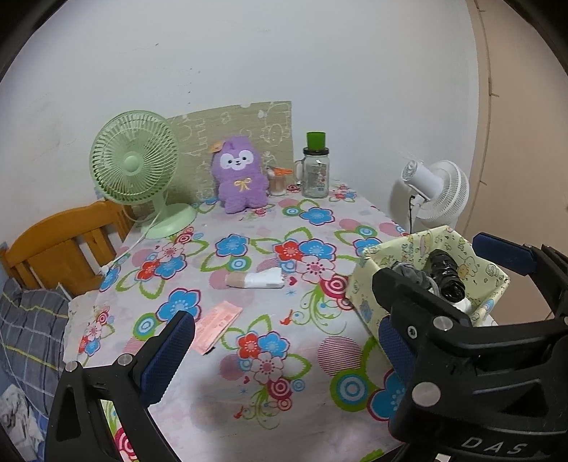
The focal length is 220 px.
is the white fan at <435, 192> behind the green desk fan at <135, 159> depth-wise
Yep
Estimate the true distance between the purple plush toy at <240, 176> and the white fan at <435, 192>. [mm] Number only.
694
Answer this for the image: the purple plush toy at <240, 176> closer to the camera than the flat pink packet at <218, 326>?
Nope
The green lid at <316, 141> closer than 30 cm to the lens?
Nope
